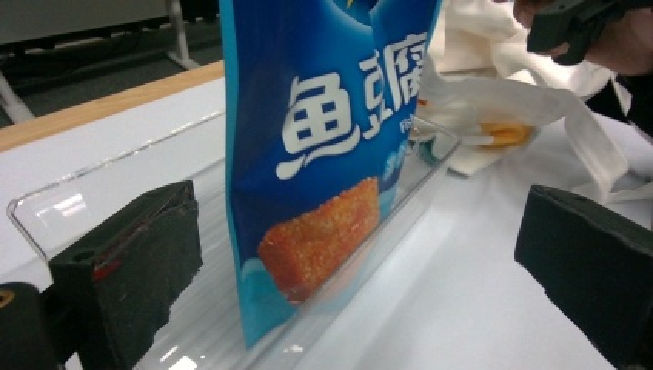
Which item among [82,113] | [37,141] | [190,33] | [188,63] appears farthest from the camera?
[190,33]

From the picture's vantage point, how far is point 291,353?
201 mm

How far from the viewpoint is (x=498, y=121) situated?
1.121 ft

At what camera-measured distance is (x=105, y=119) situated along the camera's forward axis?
1.173ft

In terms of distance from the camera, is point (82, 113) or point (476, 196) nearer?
point (476, 196)

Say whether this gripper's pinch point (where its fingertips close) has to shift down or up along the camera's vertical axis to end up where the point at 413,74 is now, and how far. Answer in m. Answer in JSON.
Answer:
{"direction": "up", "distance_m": 0.068}

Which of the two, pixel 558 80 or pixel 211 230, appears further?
pixel 558 80

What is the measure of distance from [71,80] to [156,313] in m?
1.877

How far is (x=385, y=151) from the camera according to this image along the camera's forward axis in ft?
0.633

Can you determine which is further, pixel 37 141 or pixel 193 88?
pixel 193 88

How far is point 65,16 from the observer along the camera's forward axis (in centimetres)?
134.5

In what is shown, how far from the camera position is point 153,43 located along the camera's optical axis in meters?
1.849

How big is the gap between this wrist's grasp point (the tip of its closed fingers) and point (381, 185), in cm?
9.6

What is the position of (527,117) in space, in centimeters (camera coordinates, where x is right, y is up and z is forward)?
(20.6, 6.8, 33.7)

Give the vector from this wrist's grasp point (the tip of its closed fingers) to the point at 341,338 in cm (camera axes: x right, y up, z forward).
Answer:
(0.0, -9.3, 10.3)

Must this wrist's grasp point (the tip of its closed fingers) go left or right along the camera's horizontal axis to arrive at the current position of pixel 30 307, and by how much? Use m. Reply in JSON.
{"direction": "left", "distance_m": 0.057}

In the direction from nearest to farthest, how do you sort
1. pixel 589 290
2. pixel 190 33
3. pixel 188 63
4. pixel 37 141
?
pixel 589 290
pixel 37 141
pixel 188 63
pixel 190 33

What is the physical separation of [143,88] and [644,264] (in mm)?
514

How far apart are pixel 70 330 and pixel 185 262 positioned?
0.029 meters

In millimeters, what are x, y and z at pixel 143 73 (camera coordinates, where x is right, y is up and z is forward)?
(-885, 544, 1621)

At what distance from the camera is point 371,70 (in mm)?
152

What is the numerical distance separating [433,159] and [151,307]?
1.042ft

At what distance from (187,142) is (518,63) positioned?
43.4cm

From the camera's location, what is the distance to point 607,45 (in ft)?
0.818

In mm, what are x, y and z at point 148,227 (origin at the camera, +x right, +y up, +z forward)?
(-37, -9, 70)

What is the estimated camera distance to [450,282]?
0.841ft

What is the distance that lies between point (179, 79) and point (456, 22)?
38.7 centimetres
